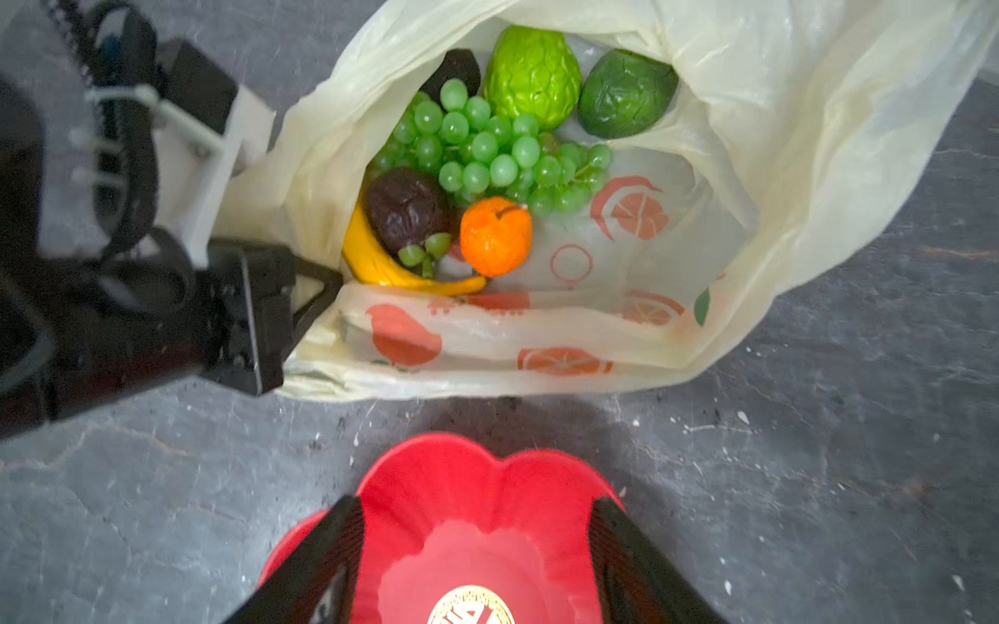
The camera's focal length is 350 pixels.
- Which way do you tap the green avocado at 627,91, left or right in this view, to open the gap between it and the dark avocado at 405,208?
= right
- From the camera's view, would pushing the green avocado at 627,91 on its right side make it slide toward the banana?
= yes
